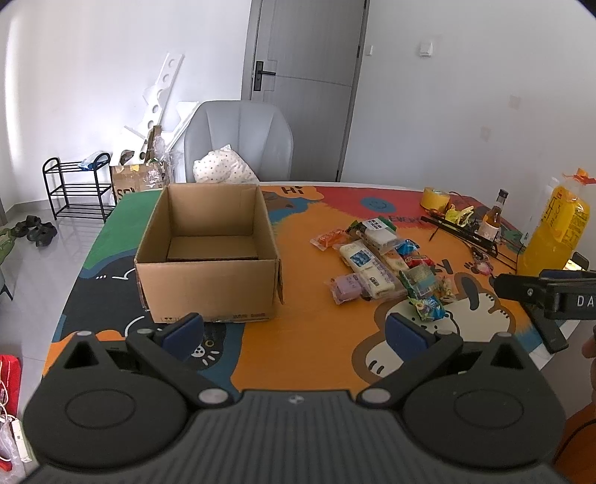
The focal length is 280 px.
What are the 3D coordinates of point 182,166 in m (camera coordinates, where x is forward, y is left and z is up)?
(1.900, 0.842, 0.619)

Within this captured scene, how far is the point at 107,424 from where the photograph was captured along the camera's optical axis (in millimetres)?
41

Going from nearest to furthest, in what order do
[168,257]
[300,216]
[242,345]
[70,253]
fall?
1. [242,345]
2. [168,257]
3. [300,216]
4. [70,253]

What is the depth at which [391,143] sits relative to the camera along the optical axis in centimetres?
155.3

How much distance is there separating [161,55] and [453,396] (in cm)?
221.5

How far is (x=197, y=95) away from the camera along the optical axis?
66.81 inches

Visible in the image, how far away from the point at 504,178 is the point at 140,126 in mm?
2157

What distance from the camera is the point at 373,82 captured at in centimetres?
164.7

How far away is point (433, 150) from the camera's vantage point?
1.20 m

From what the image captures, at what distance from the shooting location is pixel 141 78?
1.50 meters

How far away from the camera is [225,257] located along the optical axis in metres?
0.43

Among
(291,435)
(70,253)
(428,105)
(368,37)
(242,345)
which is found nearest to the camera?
(291,435)

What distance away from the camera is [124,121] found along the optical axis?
1632 millimetres

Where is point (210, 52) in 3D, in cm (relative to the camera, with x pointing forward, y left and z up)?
(153.2, 59.6, 139.5)

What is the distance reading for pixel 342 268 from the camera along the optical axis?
45.3cm

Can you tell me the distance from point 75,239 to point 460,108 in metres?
2.48

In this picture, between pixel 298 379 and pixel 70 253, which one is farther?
pixel 70 253

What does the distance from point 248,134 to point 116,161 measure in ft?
3.59

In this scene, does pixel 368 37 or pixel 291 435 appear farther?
pixel 368 37

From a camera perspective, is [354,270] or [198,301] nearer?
[198,301]

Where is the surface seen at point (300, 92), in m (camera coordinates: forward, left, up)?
(1.864, -0.038, 1.189)

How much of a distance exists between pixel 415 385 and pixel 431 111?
148.5 cm

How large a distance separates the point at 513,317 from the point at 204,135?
1.22 m
